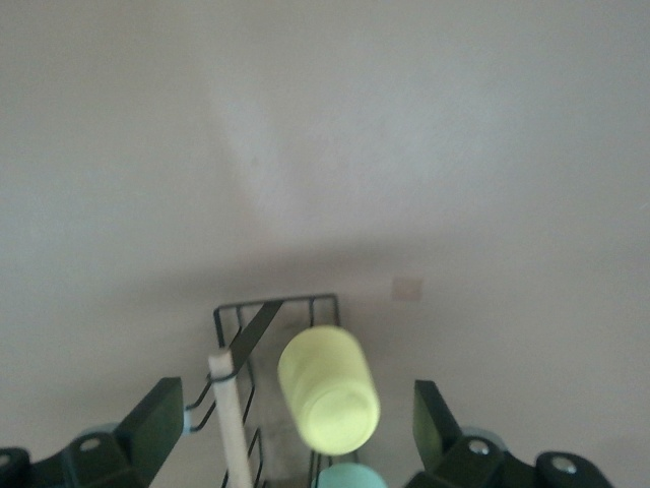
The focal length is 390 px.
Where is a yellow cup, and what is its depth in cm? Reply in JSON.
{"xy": [327, 386], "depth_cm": 26.8}
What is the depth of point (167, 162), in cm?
40.8
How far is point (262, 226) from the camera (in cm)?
40.8
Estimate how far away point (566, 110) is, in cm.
37.0
